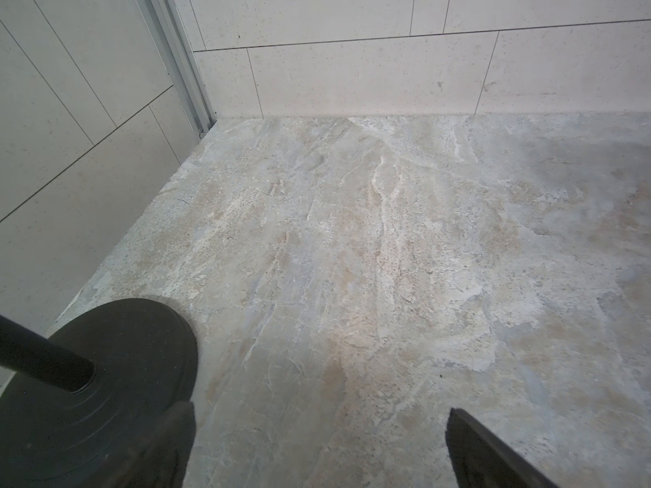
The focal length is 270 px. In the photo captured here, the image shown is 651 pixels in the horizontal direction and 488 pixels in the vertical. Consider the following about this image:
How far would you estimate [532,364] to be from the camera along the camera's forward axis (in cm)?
15.5

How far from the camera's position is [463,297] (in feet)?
0.61

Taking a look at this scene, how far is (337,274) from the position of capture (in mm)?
208

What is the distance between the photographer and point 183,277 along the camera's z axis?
0.728 ft

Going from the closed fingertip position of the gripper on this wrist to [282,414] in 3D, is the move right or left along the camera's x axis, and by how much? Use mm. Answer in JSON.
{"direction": "left", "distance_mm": 24}

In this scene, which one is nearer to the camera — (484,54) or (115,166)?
(115,166)

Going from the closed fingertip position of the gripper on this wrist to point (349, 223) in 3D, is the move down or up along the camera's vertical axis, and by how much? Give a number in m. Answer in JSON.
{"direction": "up", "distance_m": 0.071}

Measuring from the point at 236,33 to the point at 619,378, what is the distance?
500mm

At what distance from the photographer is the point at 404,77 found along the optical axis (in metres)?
0.38

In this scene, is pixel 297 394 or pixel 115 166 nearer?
pixel 297 394

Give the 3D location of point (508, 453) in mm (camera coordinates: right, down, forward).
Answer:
(48, 51, 69)

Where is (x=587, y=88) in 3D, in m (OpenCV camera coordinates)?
(0.318, -0.177, 0.340)

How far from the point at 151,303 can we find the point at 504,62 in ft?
1.47

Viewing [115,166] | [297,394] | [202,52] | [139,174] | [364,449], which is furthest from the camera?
[202,52]

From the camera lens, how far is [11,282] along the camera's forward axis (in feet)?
0.73

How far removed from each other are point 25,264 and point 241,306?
20.1cm

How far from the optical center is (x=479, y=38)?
0.34 meters

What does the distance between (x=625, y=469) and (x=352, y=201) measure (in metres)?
0.23

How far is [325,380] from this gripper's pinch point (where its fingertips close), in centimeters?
7.0

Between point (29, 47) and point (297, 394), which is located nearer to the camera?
point (297, 394)

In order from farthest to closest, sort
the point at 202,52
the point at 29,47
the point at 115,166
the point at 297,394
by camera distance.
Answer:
the point at 202,52 → the point at 115,166 → the point at 29,47 → the point at 297,394

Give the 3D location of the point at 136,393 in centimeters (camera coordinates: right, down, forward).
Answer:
(-11.1, 8.2, 15.5)

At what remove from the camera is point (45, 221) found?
0.807 feet

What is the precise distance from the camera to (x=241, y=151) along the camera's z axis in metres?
0.35

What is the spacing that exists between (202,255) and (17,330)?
118mm

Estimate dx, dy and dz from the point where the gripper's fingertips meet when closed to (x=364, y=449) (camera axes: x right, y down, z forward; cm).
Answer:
(2.0, 4.5, 4.3)

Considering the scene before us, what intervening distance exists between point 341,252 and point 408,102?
276mm
